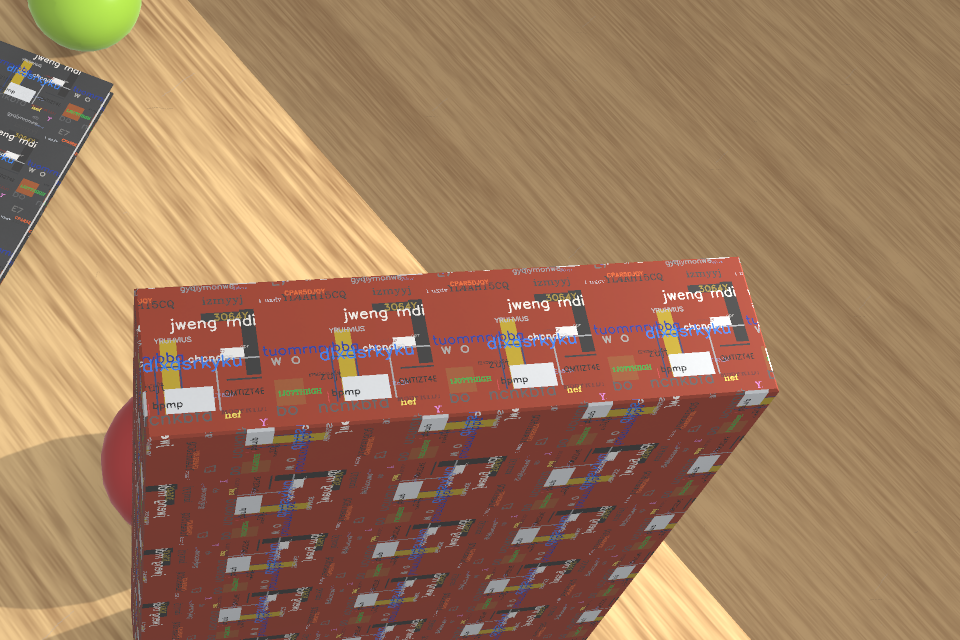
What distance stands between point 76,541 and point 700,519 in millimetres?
1222

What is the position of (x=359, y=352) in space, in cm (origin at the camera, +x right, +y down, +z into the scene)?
(-3.7, 1.0, 47.3)

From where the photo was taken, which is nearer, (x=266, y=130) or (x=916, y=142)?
(x=266, y=130)

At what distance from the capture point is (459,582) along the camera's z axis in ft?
1.98

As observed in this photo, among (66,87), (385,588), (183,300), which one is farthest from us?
(66,87)

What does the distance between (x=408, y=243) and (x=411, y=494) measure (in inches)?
57.34

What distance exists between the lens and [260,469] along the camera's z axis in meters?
0.48

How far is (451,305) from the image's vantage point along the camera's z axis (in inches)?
19.19

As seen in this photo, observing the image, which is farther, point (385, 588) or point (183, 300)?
point (385, 588)

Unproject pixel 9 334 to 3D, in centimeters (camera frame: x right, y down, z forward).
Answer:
(-23.1, 0.7, 76.5)

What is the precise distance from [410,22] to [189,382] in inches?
68.59

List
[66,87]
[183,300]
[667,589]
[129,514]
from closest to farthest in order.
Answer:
1. [183,300]
2. [129,514]
3. [667,589]
4. [66,87]

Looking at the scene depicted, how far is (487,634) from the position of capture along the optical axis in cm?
66.9

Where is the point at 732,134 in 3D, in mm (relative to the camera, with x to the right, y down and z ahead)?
(350, -257, 2157)

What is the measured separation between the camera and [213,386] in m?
0.46

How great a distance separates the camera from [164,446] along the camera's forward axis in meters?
0.45

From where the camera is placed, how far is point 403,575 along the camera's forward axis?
1.918ft

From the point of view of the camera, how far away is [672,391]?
0.49m

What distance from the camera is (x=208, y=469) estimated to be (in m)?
0.47

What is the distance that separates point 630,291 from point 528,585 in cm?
16.7

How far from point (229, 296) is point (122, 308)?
1.074ft

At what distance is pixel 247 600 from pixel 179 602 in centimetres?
2.6

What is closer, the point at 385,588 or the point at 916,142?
the point at 385,588
